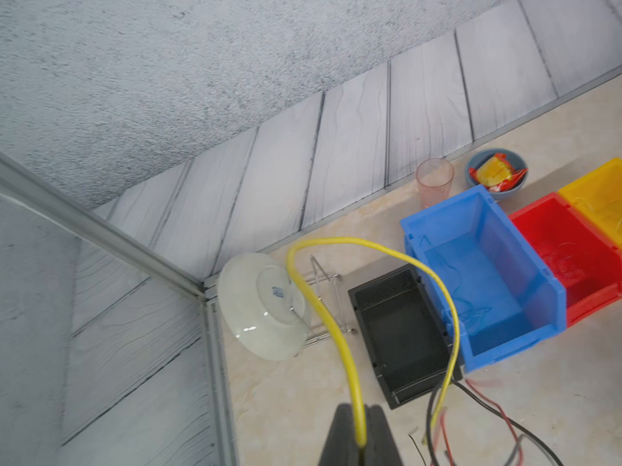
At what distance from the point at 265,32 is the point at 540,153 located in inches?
23.02

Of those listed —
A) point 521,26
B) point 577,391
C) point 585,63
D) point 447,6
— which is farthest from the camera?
point 585,63

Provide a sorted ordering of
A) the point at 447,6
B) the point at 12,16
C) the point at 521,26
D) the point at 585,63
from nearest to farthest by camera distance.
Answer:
the point at 12,16 < the point at 447,6 < the point at 521,26 < the point at 585,63

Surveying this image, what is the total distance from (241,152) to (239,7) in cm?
18.1

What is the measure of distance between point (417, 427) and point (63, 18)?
2.053 feet

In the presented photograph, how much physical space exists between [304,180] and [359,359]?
12.85 inches

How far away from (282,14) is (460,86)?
362 millimetres

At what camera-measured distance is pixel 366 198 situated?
2.134ft

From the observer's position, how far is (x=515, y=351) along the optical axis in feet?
1.219

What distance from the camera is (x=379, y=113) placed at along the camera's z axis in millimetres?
524

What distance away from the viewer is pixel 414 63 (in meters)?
0.487

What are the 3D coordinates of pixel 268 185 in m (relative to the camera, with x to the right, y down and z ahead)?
(-0.074, -0.080, 0.549)

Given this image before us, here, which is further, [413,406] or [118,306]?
[118,306]

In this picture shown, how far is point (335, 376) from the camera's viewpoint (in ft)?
1.580

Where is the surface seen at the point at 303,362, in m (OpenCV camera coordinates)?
(-0.011, 0.221, 0.515)

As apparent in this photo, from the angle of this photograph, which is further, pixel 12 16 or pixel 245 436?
pixel 245 436

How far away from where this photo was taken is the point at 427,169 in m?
0.559

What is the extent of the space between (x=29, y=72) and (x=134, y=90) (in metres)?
0.088

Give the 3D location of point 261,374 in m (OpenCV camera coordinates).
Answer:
(-0.088, 0.246, 0.533)

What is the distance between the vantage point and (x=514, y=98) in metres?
0.596

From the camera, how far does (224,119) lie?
45.2cm

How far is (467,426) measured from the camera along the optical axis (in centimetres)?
37.9

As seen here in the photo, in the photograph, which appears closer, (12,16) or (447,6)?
(12,16)
